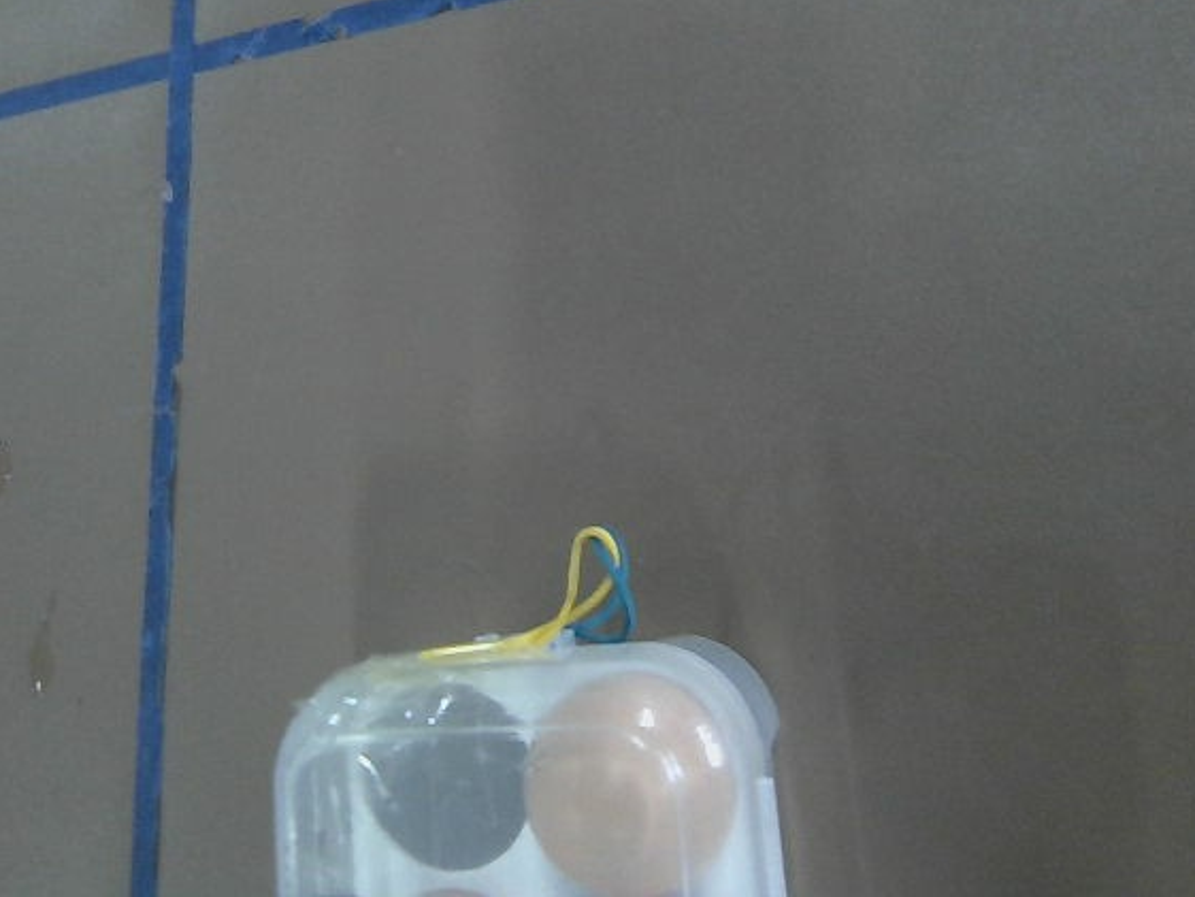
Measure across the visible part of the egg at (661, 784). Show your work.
Physical size ~ 4.2 cm
Edge pixels: (527, 784), (735, 784)
Size in the image = 735 - 527 = 208 px
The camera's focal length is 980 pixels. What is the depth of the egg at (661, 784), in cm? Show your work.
Depth = focal length * physical size / size in the image = 980 * 4.2 / 208 = 19.8 cm
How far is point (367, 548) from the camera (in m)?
0.282
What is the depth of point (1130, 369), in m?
0.220
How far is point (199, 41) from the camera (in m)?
0.328
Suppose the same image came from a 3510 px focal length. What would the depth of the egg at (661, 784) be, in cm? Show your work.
Depth = focal length * physical size / size in the image = 3510 * 4.2 / 208 = 70.9 cm
